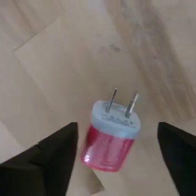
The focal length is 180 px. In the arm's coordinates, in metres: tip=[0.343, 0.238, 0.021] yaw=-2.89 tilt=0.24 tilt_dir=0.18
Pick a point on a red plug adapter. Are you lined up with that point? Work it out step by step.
Red plug adapter: pixel (110, 142)
Spot straight below the gripper: (117, 129)
Offset right in the image ≈ -0.002 m
Offset up in the image ≈ 0.000 m
Image right, in the arm's axes = (cos(yaw), sin(yaw)) = (cos(-2.89), sin(-2.89)) = (-0.969, -0.249)
Image up, in the arm's axes = (-sin(yaw), cos(yaw)) = (0.249, -0.969)
Move = offset right × image right + offset up × image up = -0.002 × (-0.969, -0.249) + 0.000 × (0.249, -0.969) = (0.002, 0.000) m
New position = tip + move = (0.343, 0.238) + (0.002, 0.000) = (0.345, 0.238) m
Length of the move = √(0.002² + 0.000²) = 0.002 m
Lined up (within 0.02 m)? 0.002 < 0.02, so yes
